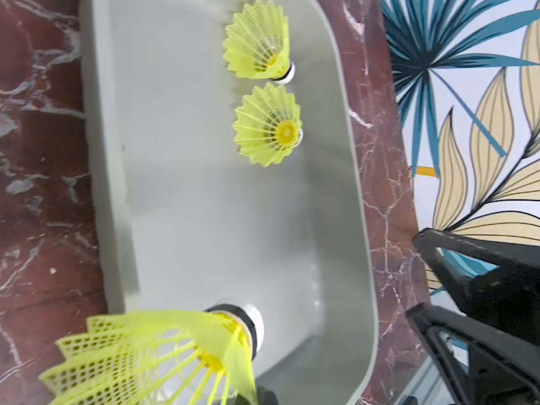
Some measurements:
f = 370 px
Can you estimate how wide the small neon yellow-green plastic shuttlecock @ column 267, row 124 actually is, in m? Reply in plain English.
Just about 0.060m.
